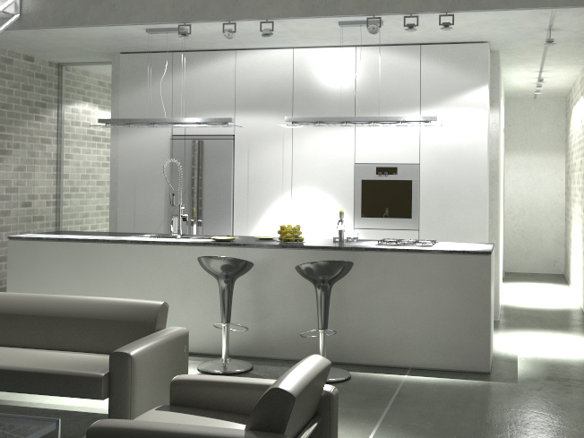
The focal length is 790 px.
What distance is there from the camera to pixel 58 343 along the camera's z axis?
541 cm

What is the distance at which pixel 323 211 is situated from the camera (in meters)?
8.63

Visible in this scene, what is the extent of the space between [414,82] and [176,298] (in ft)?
11.1

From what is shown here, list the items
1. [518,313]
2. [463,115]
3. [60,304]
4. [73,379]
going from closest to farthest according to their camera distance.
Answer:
[73,379], [60,304], [463,115], [518,313]

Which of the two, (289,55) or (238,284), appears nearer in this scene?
(238,284)

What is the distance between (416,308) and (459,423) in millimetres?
1516

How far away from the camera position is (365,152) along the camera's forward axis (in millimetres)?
8473

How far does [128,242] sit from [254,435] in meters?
4.32

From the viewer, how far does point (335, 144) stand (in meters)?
8.56

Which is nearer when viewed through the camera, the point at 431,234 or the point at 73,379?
the point at 73,379

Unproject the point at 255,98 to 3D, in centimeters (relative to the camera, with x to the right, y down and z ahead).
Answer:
(-40, -134, 879)

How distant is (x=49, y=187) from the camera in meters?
10.1

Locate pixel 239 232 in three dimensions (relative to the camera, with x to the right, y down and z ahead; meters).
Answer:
(-0.58, 0.15, 8.90)

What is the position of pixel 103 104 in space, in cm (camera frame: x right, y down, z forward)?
(-237, -145, 1002)

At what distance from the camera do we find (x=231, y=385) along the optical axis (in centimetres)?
393

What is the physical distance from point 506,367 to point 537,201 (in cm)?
742

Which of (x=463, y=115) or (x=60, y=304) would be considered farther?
(x=463, y=115)

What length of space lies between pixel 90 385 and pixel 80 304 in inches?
37.9

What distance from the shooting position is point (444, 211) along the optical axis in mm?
8269

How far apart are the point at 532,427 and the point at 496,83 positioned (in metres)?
4.70

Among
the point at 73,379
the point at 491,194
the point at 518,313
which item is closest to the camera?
the point at 73,379

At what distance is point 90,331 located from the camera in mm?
5361

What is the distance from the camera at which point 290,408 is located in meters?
3.17
